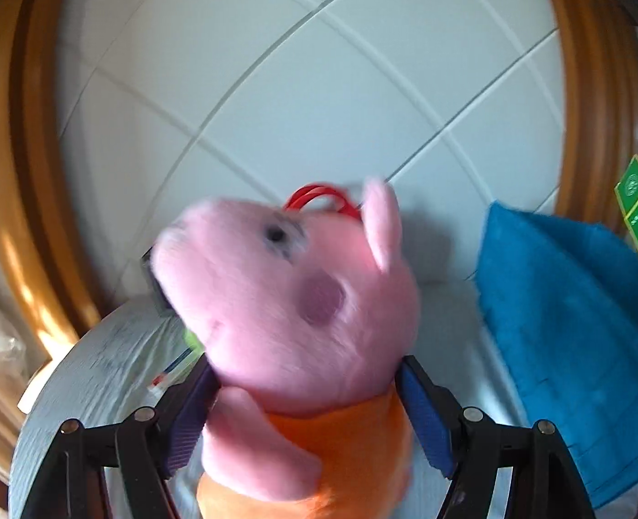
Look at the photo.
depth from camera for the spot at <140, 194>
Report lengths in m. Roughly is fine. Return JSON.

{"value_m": 0.72}

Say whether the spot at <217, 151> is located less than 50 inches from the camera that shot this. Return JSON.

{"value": true}

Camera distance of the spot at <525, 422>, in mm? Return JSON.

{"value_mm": 324}

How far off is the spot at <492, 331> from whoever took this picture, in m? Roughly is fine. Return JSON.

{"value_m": 0.53}

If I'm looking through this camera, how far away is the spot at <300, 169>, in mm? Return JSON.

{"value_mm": 688}

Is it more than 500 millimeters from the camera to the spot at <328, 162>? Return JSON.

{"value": true}

